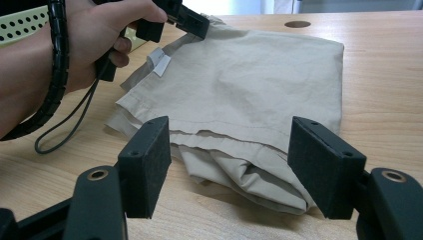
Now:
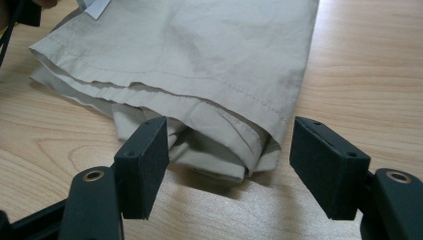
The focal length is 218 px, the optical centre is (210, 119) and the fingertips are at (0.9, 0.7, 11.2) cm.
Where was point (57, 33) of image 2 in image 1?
[134, 90]
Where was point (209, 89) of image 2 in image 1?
[268, 137]
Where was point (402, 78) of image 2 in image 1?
out of view
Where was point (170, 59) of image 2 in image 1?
[226, 111]
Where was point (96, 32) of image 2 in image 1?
[160, 87]
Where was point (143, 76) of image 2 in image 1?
[207, 125]
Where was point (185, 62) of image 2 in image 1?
[240, 113]
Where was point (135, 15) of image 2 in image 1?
[188, 71]
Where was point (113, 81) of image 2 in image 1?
[181, 129]
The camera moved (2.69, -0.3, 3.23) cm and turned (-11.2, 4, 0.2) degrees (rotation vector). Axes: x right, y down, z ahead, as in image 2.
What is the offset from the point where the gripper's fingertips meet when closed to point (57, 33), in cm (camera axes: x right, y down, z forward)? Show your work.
In image 1: (134, 90)
Lens distortion: small
Without the rotation = (134, 90) rotated by (11.2, -4, -0.2) degrees = (112, 44)
Shift in x = 112 - 57 = 55 px
Pixels from centre = 112 - 210 = -98 px
Depth = (focal length * move right - pixels from centre * move ahead) / shift = (218 * 2.69 - (-98) * 3.23) / 55 = (586.42 - (-316.54)) / 55 = 902.96 / 55 = 16.4 cm
Right of the camera ~ -11.7 cm
Down from the camera ~ -6.6 cm
From the fingertips = (right, down, depth) - fingertips = (-11.7, -6.6, 16.4) - (0.9, 0.7, 11.2) = (-12.6, -7.3, 5.2) cm
Would closing now pinch that exact spot? no
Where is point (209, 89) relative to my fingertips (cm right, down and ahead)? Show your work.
In image 1: (268, 137)
Lens distortion: small
Without the rotation = (268, 137) rotated by (11.2, -4, -0.2) degrees = (252, 94)
Shift in x = 252 - 209 = 43 px
Pixels from centre = 252 - 210 = 42 px
Depth = (focal length * move right - pixels from centre * move ahead) / shift = (218 * 2.69 - 42 * 3.23) / 43 = (586.42 - 135.66) / 43 = 450.76 / 43 = 10.5 cm
Right of the camera = (x - centre x) * depth / focal length = (209 - 210) * 10.5 / 218 = 0.0 cm
Down from the camera = (y - centre y) * depth / focal length = (89 - 119) * 10.5 / 218 = -1.4 cm
From the fingertips = (right, down, depth) - fingertips = (0.0, -1.4, 10.5) - (0.9, 0.7, 11.2) = (-0.9, -2.1, -0.7) cm
Would closing now pinch that exact spot? no
